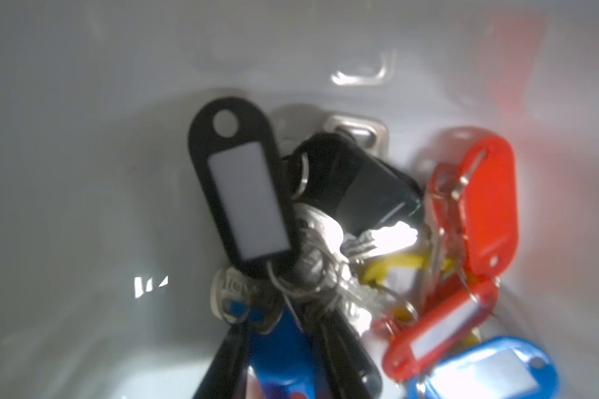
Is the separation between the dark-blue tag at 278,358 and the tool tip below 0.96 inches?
Yep

